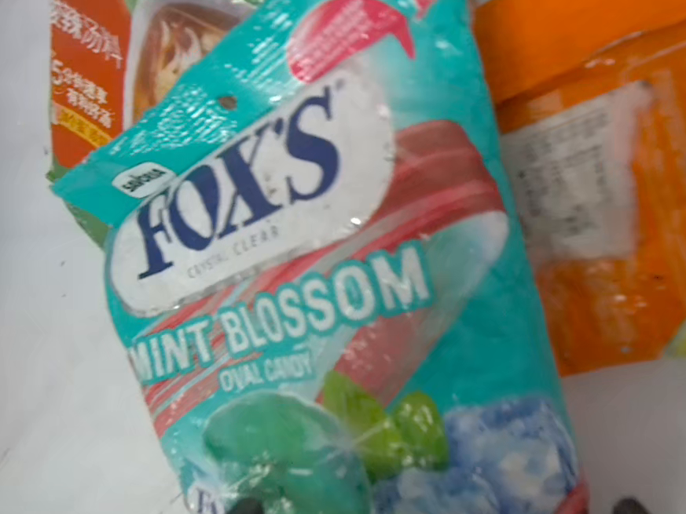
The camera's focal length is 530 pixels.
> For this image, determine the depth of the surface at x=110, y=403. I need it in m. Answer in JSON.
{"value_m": 0.248}
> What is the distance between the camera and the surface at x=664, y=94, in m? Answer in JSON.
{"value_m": 0.081}
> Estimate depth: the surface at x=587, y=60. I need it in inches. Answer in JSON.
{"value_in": 3.4}
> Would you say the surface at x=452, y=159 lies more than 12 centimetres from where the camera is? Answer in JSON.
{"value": false}
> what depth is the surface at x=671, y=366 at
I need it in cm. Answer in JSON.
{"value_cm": 10.8}
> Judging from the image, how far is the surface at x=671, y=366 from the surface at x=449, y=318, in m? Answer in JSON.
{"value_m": 0.059}
